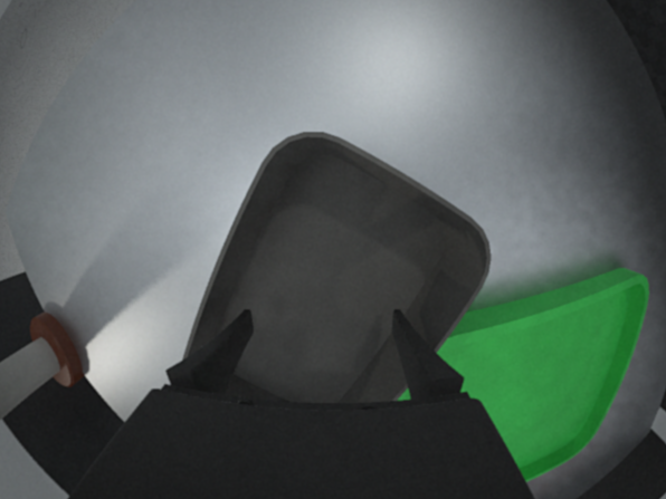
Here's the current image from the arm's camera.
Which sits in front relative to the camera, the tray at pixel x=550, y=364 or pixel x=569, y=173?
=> Pixel x=569, y=173.
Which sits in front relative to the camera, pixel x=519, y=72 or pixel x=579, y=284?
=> Pixel x=519, y=72.
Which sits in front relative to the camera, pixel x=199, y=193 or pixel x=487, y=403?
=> Pixel x=199, y=193.
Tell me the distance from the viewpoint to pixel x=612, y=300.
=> 155 millimeters.
